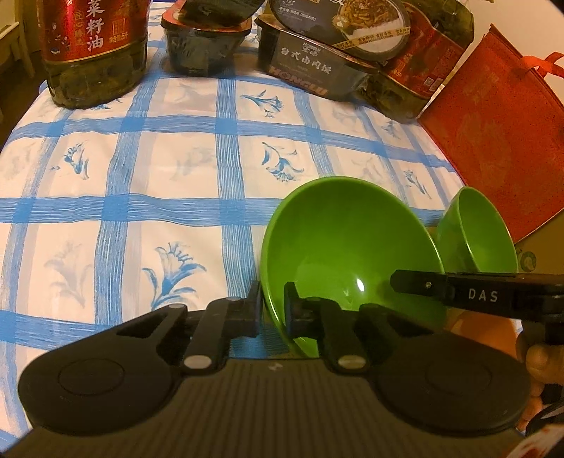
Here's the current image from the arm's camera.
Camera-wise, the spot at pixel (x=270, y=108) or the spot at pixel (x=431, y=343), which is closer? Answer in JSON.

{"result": "spot at pixel (x=431, y=343)"}

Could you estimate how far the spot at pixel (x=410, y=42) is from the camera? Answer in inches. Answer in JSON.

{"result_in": 12.4}

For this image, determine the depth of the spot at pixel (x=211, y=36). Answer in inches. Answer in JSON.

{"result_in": 10.6}

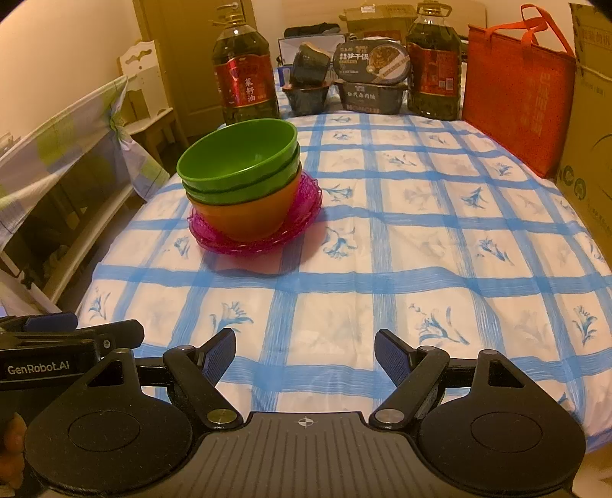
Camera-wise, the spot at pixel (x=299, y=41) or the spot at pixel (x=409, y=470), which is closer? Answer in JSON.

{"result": "spot at pixel (x=409, y=470)"}

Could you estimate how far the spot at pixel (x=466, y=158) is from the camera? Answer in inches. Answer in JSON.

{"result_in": 19.2}

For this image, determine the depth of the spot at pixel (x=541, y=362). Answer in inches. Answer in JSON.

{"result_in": 8.2}

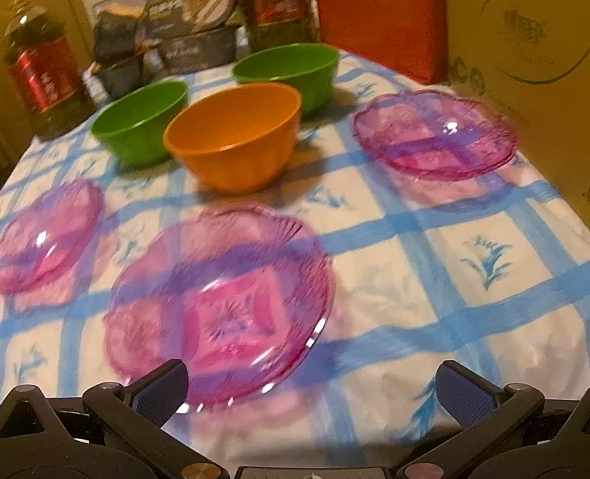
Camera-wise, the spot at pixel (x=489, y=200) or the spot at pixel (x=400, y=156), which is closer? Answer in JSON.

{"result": "spot at pixel (x=489, y=200)"}

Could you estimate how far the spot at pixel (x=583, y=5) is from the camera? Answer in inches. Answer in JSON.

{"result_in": 7.9}

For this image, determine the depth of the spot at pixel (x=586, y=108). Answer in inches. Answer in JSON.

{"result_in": 10.0}

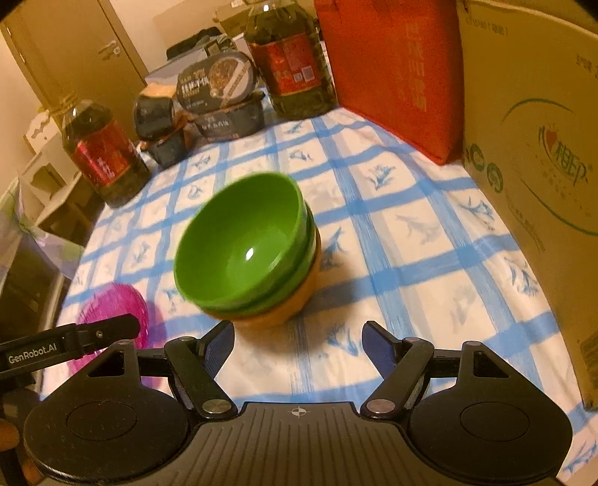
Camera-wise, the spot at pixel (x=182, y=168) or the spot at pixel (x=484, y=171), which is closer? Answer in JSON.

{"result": "spot at pixel (x=484, y=171)"}

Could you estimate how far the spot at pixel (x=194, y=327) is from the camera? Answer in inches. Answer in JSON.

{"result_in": 13.3}

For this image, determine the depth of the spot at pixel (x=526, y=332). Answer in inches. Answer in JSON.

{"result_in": 8.5}

